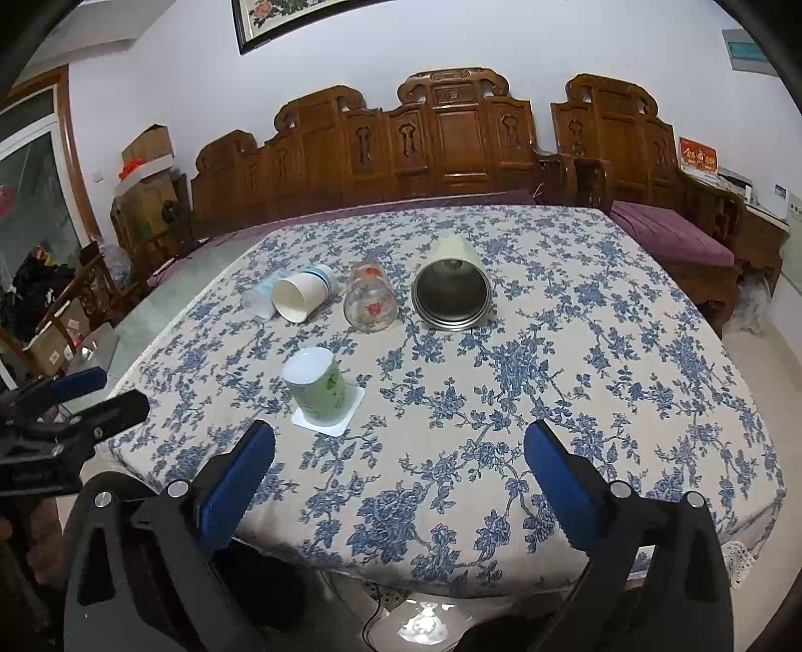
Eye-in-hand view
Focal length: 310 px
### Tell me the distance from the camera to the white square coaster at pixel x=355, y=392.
31.1 cm

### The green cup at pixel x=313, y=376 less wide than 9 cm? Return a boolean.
true

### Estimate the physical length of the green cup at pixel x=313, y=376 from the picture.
7.6 cm

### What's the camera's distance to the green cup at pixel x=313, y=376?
25.1 cm

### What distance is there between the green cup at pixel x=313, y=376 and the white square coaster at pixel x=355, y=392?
6.9 cm

